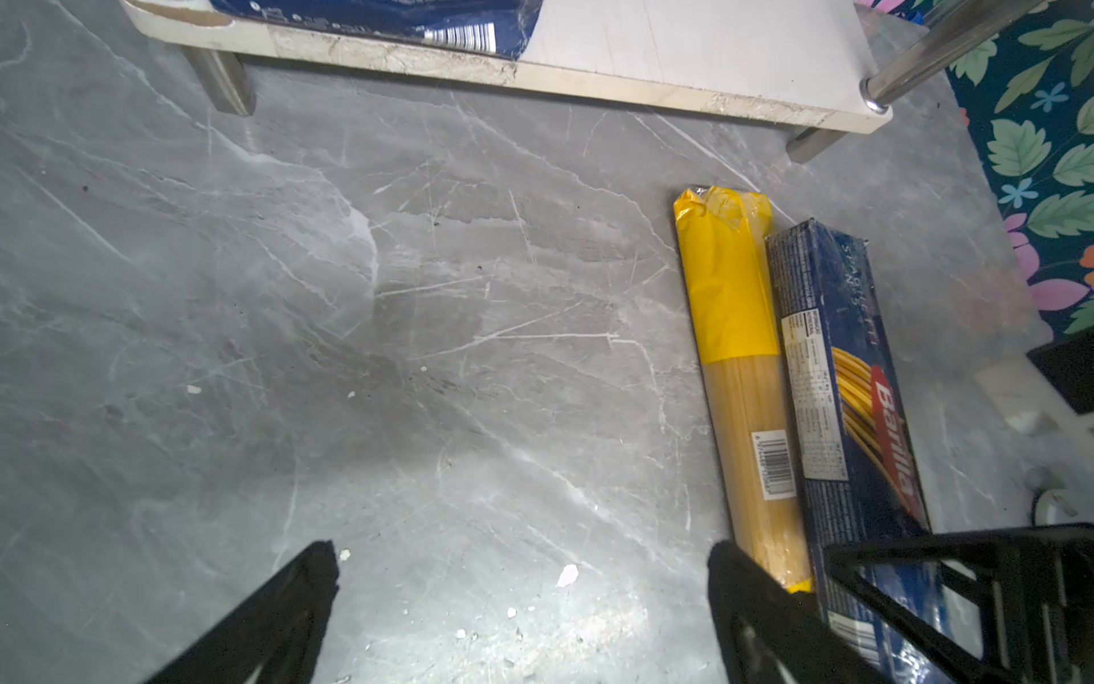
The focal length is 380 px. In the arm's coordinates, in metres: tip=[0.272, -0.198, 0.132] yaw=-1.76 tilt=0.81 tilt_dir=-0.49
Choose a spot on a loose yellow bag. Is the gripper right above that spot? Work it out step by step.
Loose yellow bag: at (734, 332)
Spot straight below the gripper: (452, 516)
Offset right in the picture: about 0.179 m
Offset up in the picture: about 0.104 m
Picture right, in the arm's axes = (cos(yaw), sin(yaw)) = (cos(-1.76), sin(-1.76)) = (-0.188, -0.982)
Picture up, in the arm's axes = (-sin(yaw), cos(yaw)) = (0.982, -0.188)
Move = offset right * picture right + offset up * picture up = 0.179 * (-0.188, -0.982) + 0.104 * (0.982, -0.188) = (0.068, -0.195) m
Goal = tip + move = (0.272, -0.198) + (0.068, -0.195) = (0.340, -0.393) m
Distance to move = sqrt(0.068^2 + (-0.195)^2) = 0.207 m
Lined up (within 0.02 m)? 0.207 >= 0.02, so no
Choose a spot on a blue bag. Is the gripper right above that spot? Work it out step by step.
Blue bag: at (840, 367)
Spot straight below the gripper: (452, 516)
Offset right in the picture: about 0.220 m
Offset up in the picture: about 0.077 m
Picture right, in the arm's axes = (cos(yaw), sin(yaw)) = (cos(-1.76), sin(-1.76)) = (-0.188, -0.982)
Picture up, in the arm's axes = (-sin(yaw), cos(yaw)) = (0.982, -0.188)
Move = offset right * picture right + offset up * picture up = 0.220 * (-0.188, -0.982) + 0.077 * (0.982, -0.188) = (0.034, -0.231) m
Goal = tip + move = (0.272, -0.198) + (0.034, -0.231) = (0.306, -0.429) m
Distance to move = sqrt(0.034^2 + (-0.231)^2) = 0.233 m
Lined up (within 0.02 m)? 0.233 >= 0.02, so no
